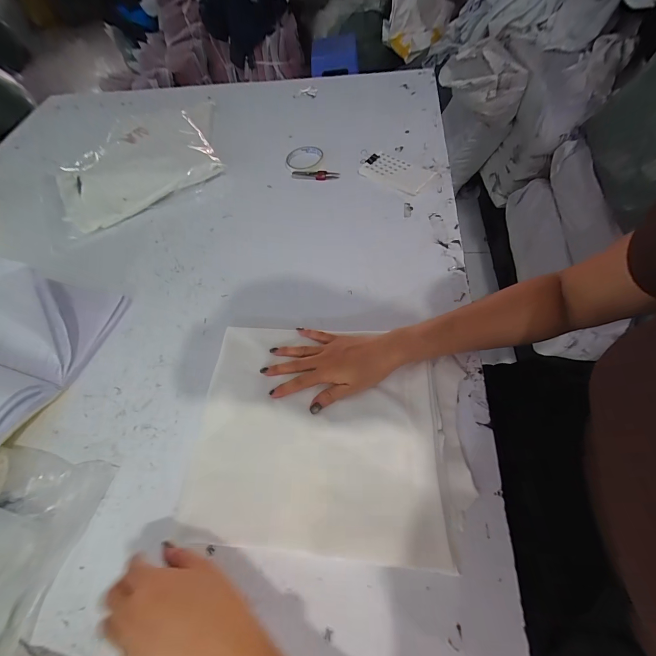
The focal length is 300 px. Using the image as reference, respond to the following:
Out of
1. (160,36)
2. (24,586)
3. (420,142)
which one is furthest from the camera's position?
(160,36)

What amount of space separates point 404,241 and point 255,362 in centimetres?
33.9

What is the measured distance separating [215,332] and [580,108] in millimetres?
1436

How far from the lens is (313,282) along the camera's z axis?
51.7 cm

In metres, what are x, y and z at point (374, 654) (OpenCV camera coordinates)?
(0.045, 0.313, 0.290)

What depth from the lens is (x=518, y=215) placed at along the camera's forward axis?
4.235 feet

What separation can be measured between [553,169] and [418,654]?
148.5 cm

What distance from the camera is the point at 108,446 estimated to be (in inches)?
16.16

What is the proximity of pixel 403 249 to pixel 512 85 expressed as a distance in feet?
4.025

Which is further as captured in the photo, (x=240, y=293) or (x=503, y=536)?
(x=240, y=293)

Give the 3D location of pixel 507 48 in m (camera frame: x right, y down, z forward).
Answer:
(0.756, -1.177, 1.275)

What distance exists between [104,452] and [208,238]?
39.4 cm

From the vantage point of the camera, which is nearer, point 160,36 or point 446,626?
point 446,626

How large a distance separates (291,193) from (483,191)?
1.373 meters

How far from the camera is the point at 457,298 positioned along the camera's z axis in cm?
47.6

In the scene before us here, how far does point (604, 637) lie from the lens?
27.6 centimetres

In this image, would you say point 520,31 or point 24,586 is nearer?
point 24,586

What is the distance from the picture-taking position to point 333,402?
39.1 centimetres

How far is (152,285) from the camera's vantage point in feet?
1.792

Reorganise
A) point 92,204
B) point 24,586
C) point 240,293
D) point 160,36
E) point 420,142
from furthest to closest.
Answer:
point 160,36, point 420,142, point 92,204, point 240,293, point 24,586

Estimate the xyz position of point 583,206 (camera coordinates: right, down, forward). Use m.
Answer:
(0.858, -0.406, 1.015)

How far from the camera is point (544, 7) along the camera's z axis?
4.001 feet

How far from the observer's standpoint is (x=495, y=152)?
56.36 inches
